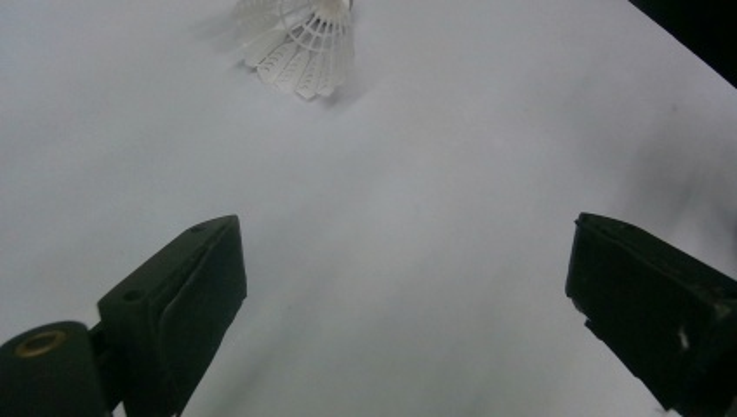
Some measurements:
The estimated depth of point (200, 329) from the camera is 0.073m.
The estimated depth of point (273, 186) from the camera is 0.185m.
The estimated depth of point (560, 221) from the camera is 0.225m.
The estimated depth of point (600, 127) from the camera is 0.265m.
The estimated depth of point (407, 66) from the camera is 0.240m.
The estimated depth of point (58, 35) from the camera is 0.185m.
